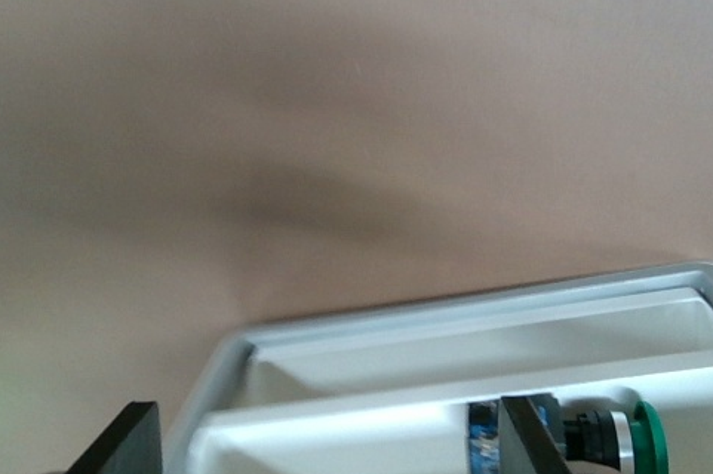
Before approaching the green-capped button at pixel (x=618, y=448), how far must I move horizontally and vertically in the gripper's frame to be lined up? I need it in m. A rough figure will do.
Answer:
0.11 meters to the right, 0.05 meters down
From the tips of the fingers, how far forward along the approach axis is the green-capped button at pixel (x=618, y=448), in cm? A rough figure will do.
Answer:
7 centimeters
